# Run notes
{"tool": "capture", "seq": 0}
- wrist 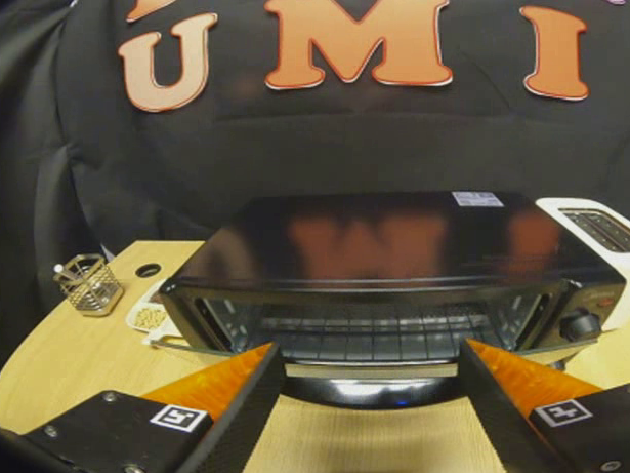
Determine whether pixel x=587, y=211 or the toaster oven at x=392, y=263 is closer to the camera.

Of pixel x=587, y=211 and the toaster oven at x=392, y=263, the camera is closer to the toaster oven at x=392, y=263.

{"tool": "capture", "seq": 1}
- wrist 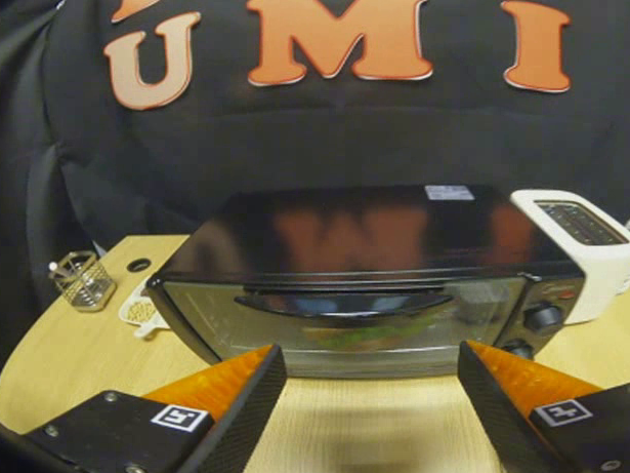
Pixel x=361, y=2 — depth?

Judging by eye, pixel x=361, y=2 is 495 millimetres from the camera.

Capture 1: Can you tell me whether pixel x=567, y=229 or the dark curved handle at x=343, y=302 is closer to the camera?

When pixel x=567, y=229 and the dark curved handle at x=343, y=302 are compared by distance to the camera, the closer is the dark curved handle at x=343, y=302.

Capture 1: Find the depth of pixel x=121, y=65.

The camera's distance to pixel x=121, y=65 comes out to 651 millimetres.

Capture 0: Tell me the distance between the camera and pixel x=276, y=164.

The photo places pixel x=276, y=164 at a depth of 718 millimetres.

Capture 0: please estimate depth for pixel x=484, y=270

Pixel x=484, y=270 sits 219 millimetres from the camera.

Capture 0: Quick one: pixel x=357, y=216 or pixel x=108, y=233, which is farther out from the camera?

Comparing pixel x=357, y=216 and pixel x=108, y=233, the more distant object is pixel x=108, y=233.

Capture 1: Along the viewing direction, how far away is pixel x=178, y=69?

Pixel x=178, y=69 lies at roughly 642 millimetres from the camera.

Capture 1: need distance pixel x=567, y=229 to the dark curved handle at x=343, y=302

A straight line from pixel x=567, y=229 to the dark curved handle at x=343, y=302 would be 336 millimetres long.

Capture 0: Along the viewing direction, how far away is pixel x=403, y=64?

Pixel x=403, y=64 is at a depth of 548 millimetres.

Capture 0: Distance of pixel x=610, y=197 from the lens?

Seen from the camera, pixel x=610, y=197 lies at a depth of 571 millimetres.

